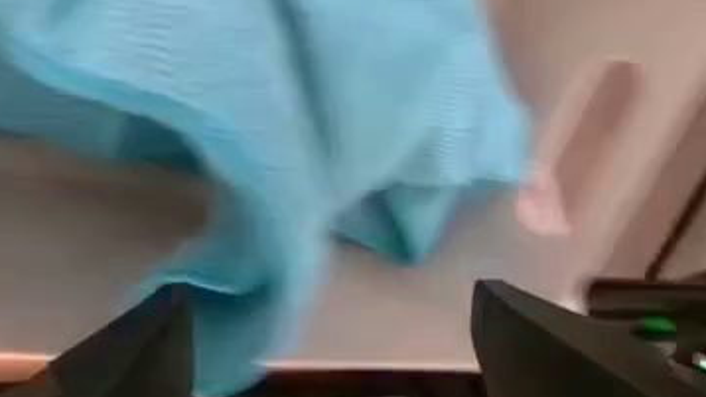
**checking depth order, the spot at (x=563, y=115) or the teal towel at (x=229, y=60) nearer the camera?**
The teal towel at (x=229, y=60)

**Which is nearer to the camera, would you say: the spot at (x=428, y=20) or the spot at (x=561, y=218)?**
The spot at (x=428, y=20)

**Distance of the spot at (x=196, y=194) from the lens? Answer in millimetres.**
208 mm

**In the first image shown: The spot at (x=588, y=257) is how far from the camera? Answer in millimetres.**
197 mm

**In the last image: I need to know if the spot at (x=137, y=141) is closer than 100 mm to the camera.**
No

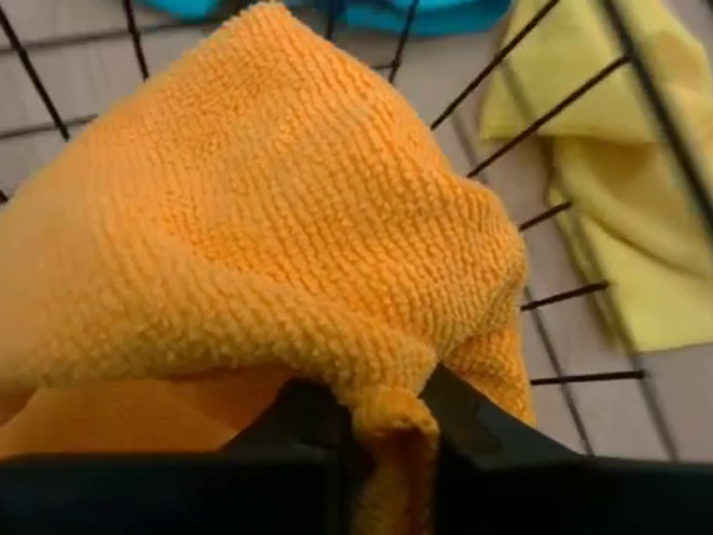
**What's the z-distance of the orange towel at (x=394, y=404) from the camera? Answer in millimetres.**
71 mm

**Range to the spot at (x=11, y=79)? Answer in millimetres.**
200 mm

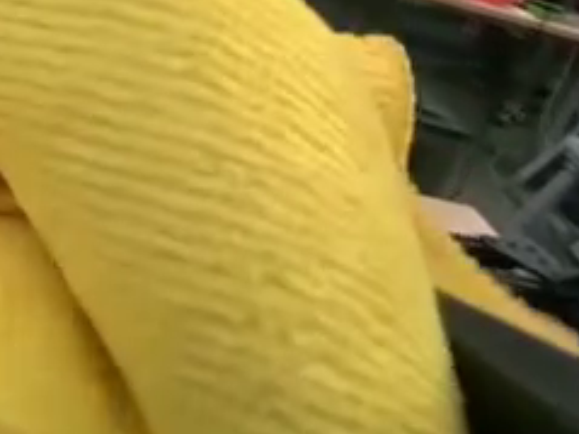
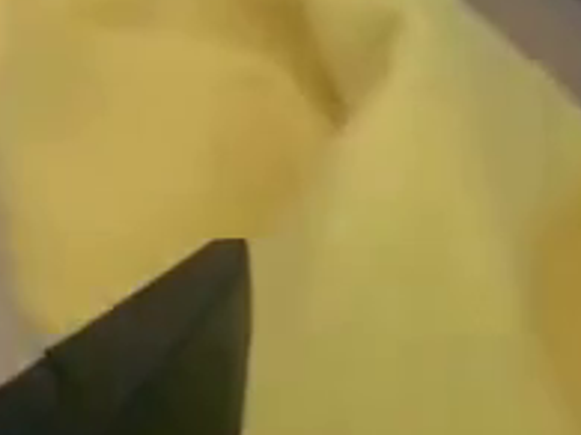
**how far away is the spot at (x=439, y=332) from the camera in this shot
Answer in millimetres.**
164 mm

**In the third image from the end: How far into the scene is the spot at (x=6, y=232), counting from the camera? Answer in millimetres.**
87 mm

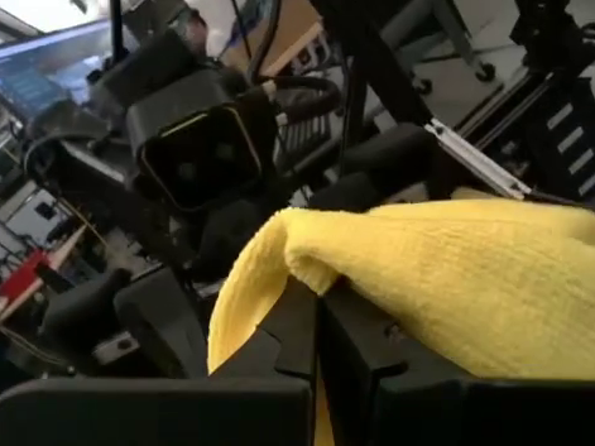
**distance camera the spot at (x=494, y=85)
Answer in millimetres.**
2554 mm

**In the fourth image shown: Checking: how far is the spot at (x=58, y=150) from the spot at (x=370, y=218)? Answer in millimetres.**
92 mm

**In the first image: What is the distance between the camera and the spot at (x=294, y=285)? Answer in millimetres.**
141 mm

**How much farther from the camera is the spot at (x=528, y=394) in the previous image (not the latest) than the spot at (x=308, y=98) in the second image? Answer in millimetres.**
81 mm

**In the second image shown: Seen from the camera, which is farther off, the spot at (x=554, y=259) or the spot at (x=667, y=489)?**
The spot at (x=554, y=259)

